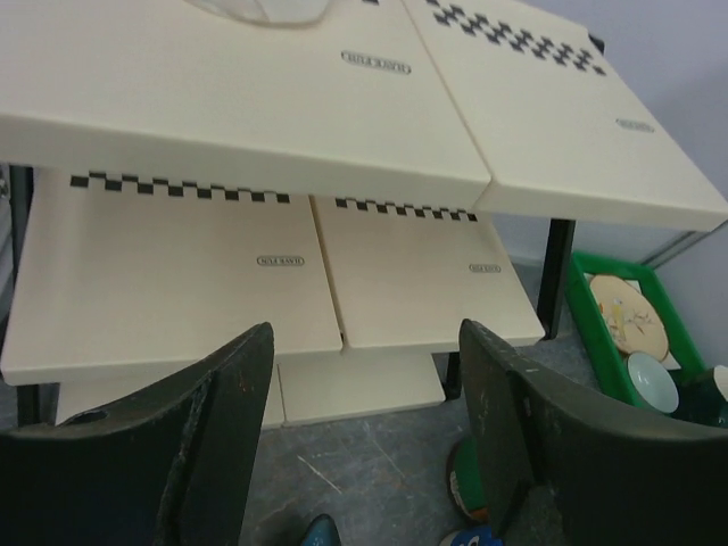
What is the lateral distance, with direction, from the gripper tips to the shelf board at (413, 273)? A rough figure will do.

right by 5 cm

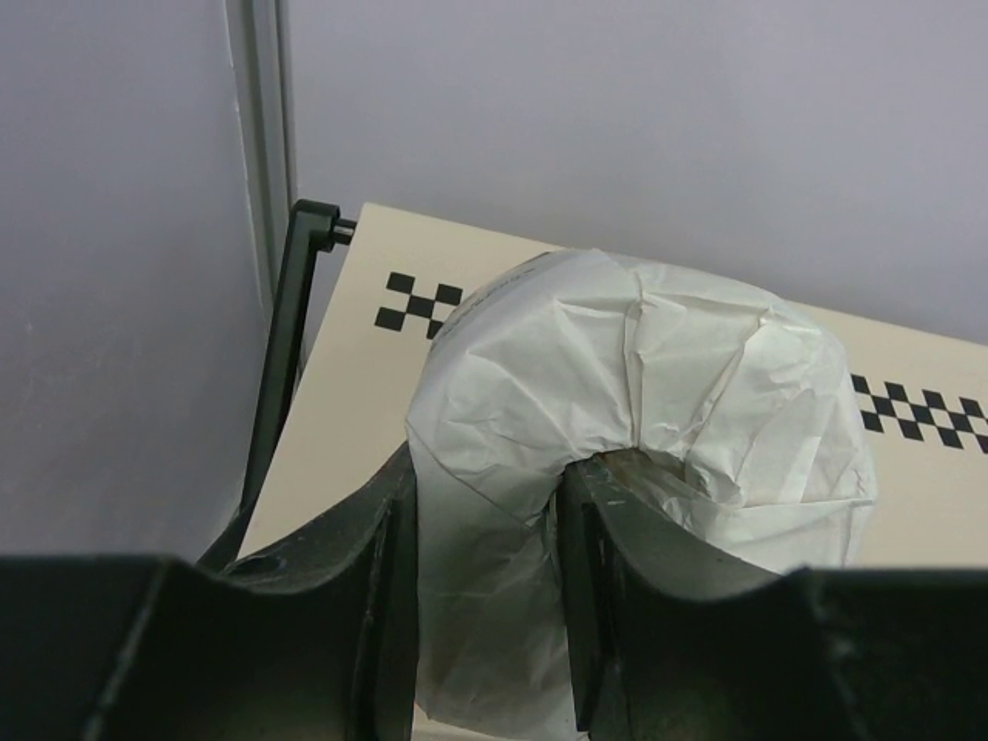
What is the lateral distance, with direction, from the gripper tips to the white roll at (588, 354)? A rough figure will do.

right by 2 cm

